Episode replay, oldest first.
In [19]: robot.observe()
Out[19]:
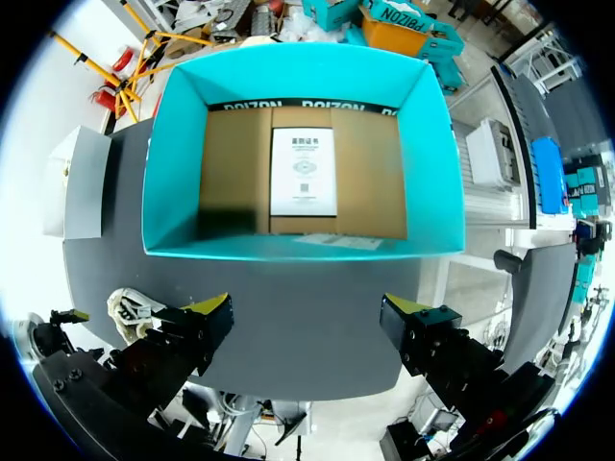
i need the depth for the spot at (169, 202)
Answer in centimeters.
24.4 centimetres
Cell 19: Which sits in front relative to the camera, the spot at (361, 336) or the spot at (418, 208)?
The spot at (418, 208)
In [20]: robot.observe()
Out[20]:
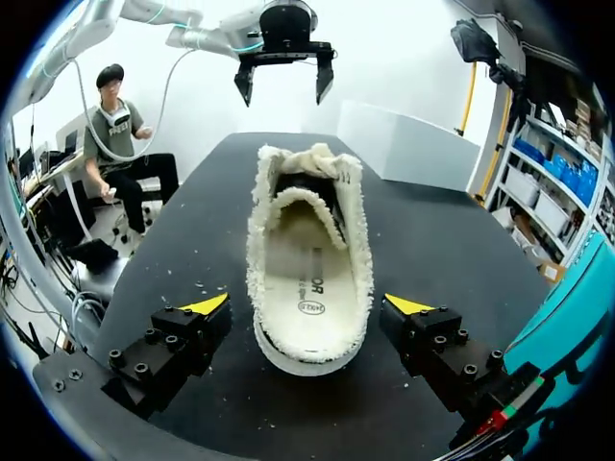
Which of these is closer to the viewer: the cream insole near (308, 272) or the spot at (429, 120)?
The cream insole near (308, 272)
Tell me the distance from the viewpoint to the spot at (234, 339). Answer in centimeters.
12.3 centimetres
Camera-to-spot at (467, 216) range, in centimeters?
32.1 centimetres
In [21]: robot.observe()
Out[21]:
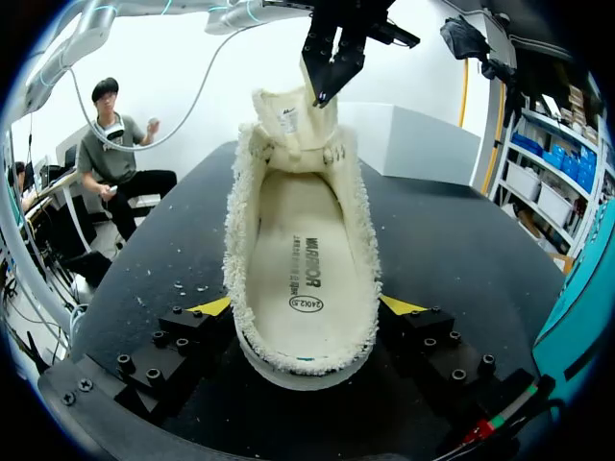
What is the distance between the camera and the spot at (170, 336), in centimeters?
6.1 centimetres
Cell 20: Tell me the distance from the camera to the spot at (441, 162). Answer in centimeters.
37.4 centimetres
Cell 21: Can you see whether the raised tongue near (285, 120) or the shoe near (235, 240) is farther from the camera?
The raised tongue
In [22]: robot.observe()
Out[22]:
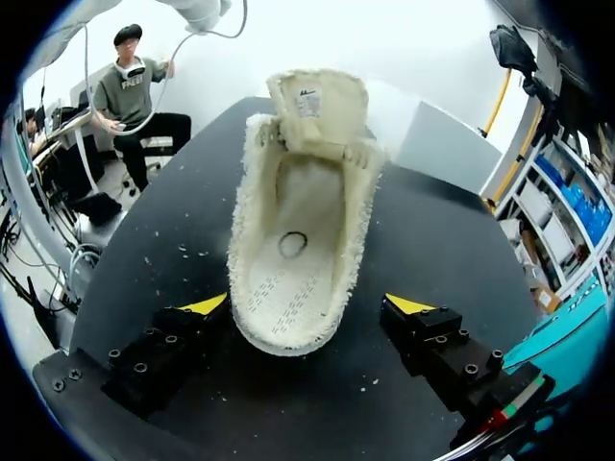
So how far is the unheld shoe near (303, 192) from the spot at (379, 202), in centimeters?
10.6 centimetres
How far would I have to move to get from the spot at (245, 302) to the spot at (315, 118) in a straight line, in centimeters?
16.4 centimetres
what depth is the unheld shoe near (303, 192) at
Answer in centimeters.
21.5 centimetres
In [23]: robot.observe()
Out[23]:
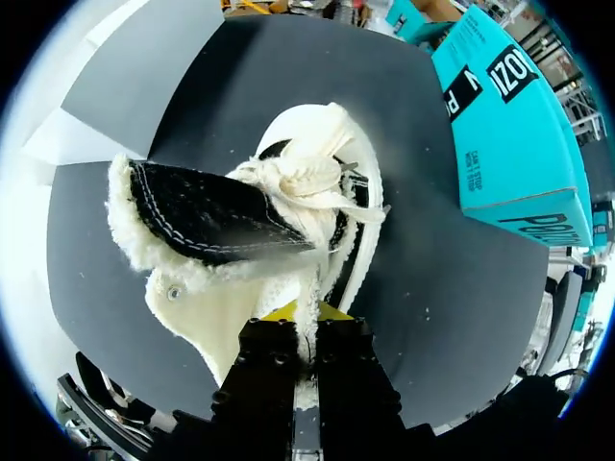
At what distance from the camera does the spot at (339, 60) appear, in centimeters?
19.6 centimetres
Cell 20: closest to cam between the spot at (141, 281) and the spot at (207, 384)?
The spot at (207, 384)
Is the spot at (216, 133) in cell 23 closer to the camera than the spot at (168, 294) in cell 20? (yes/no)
No
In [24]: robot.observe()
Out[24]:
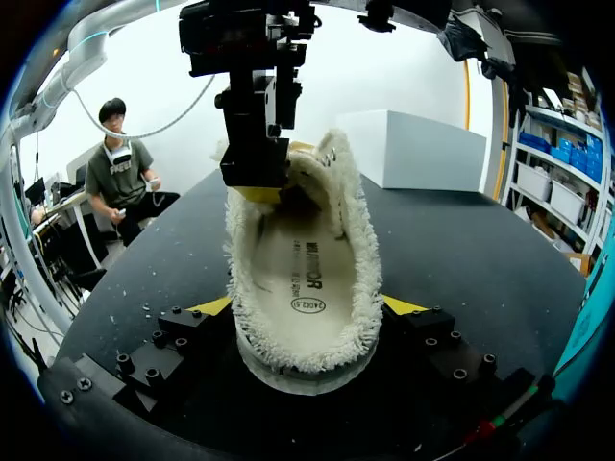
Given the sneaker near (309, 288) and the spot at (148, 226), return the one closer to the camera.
The sneaker near (309, 288)
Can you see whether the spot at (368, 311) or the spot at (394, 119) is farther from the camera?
The spot at (394, 119)
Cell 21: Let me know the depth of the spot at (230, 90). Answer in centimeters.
111.5 centimetres
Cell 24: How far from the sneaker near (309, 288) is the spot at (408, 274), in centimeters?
9.3 centimetres
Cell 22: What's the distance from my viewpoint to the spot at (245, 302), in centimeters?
9.8 centimetres
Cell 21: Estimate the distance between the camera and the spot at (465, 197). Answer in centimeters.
33.6 centimetres
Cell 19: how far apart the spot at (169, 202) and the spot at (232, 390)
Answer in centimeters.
44.6 centimetres
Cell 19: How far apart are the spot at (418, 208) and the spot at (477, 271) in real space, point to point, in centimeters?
125.8 centimetres
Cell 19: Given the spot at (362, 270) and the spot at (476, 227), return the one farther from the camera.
The spot at (476, 227)
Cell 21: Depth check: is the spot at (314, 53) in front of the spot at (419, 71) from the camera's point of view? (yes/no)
Yes
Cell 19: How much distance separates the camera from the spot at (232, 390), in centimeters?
35.1 centimetres
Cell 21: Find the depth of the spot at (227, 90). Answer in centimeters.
111.1 centimetres
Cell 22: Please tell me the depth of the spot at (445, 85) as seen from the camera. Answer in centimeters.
99.6 centimetres
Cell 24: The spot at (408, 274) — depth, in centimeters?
14.9 centimetres
